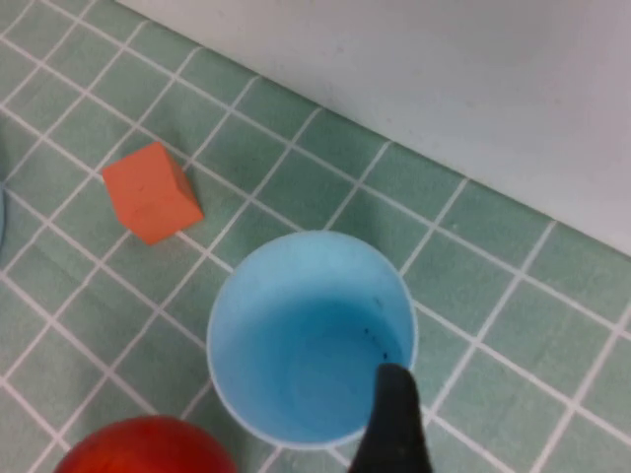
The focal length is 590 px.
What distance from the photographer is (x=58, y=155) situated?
0.404 meters

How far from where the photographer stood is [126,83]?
1.376 feet

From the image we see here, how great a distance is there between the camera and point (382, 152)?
0.363 metres

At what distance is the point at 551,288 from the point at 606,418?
0.221 feet

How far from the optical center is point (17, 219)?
385mm

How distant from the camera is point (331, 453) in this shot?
302mm

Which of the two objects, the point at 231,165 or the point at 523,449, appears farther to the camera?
the point at 231,165

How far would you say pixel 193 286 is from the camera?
0.348 metres

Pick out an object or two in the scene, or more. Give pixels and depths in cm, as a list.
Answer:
- cup (297, 340): 31.6 cm
- apple (149, 449): 25.8 cm

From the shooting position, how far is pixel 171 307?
0.344 metres

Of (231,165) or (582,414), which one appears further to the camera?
(231,165)

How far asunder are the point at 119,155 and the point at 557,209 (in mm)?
270

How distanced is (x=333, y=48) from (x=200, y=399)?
201 mm

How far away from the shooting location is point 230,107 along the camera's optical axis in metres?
0.397

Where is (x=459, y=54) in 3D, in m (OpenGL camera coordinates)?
(0.065, 0.081, -0.256)

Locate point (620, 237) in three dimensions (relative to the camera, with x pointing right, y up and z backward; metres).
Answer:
(0.151, 0.003, -0.291)

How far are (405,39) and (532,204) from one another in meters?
0.115
